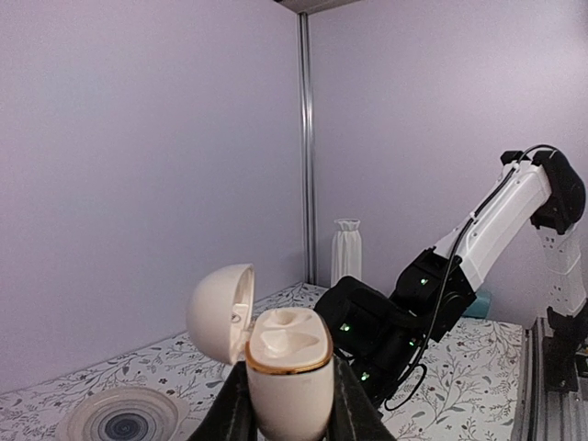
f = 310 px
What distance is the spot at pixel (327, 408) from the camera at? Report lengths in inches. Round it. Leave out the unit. 3
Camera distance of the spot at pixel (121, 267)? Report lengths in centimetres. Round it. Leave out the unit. 58
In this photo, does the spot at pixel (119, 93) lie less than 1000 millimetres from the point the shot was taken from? Yes
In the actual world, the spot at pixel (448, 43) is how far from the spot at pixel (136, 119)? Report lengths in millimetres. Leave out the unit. 797
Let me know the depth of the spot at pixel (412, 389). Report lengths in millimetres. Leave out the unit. 464
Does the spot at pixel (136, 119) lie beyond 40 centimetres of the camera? Yes
